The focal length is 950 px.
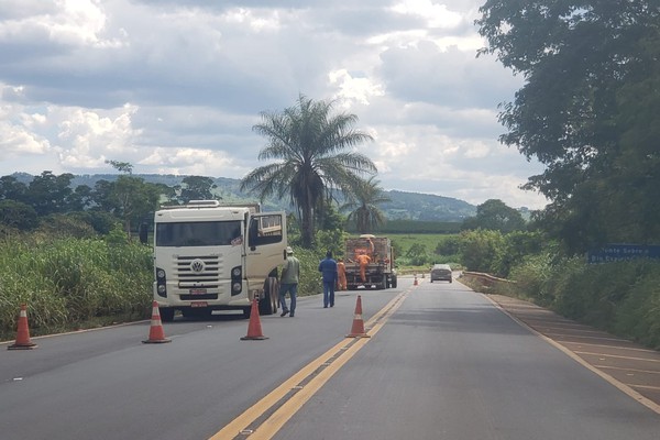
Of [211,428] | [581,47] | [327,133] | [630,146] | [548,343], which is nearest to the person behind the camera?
[211,428]

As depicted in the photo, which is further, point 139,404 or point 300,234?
point 300,234

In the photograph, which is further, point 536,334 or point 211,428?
point 536,334

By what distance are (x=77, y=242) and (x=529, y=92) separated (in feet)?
48.1

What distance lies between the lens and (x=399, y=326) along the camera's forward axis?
22328 mm

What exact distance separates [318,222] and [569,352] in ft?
134

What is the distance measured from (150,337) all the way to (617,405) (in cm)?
955

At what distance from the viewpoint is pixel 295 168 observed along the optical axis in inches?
2087

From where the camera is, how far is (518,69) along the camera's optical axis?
103 feet

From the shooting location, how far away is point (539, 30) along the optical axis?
96.8 ft

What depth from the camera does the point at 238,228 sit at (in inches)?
976

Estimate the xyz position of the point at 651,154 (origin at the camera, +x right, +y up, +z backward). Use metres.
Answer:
(8.16, 1.66, -24.05)

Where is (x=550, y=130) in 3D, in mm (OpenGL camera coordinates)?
(6992, 2842, -30062)

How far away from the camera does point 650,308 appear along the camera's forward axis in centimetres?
2038

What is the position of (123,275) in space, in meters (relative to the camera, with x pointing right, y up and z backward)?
(-5.54, -1.49, -25.45)

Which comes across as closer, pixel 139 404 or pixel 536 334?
pixel 139 404

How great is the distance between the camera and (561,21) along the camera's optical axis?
29.5 m

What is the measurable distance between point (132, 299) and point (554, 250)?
16985mm

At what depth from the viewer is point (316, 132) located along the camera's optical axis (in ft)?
174

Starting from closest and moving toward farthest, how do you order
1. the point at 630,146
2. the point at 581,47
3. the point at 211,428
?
1. the point at 211,428
2. the point at 630,146
3. the point at 581,47

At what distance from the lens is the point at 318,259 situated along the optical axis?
2073 inches

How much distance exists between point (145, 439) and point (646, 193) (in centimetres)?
1876

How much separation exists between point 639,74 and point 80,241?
16464 millimetres
